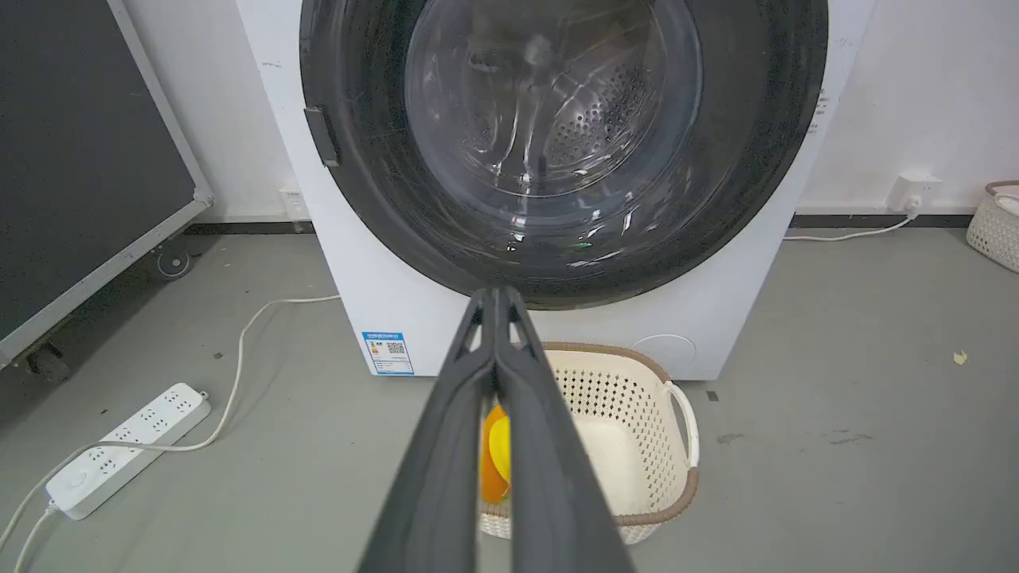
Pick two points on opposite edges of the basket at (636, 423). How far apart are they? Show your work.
Actual span ≈ 23.4 cm
Edges: (604, 345), (675, 517)
Span in the image = sqrt((675 - 604)^2 + (517 - 345)^2) = 186 px
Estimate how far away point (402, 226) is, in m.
0.467
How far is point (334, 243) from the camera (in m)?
0.532
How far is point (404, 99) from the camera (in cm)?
42.5
